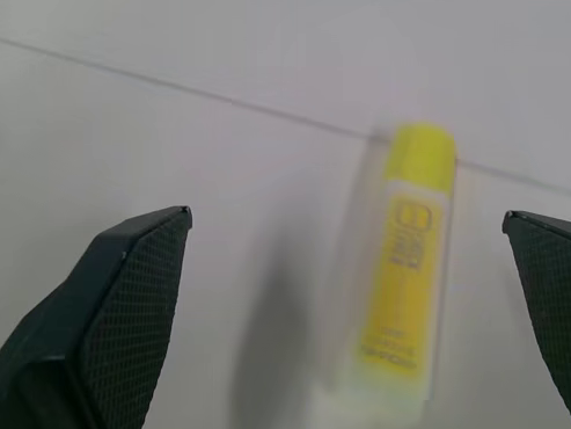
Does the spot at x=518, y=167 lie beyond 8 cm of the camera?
yes
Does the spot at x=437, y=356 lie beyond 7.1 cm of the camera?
yes
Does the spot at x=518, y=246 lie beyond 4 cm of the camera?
yes
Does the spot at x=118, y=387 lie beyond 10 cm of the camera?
no
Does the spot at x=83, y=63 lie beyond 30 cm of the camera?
no
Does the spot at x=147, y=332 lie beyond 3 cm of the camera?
yes
